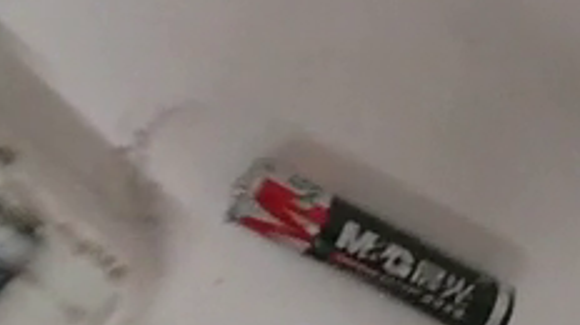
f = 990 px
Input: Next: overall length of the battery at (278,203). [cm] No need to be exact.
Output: 4 cm
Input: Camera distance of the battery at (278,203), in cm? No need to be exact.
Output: 14 cm
